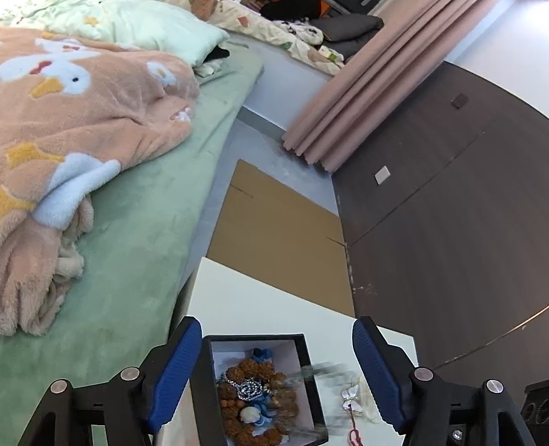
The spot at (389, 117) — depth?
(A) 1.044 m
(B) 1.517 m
B

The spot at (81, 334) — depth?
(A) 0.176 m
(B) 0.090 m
A

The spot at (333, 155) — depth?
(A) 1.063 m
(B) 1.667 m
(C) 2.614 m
B

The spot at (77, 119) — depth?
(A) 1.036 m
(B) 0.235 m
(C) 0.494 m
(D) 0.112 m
B

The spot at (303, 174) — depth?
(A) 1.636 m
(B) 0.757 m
A

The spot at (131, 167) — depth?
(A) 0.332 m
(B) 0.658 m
A

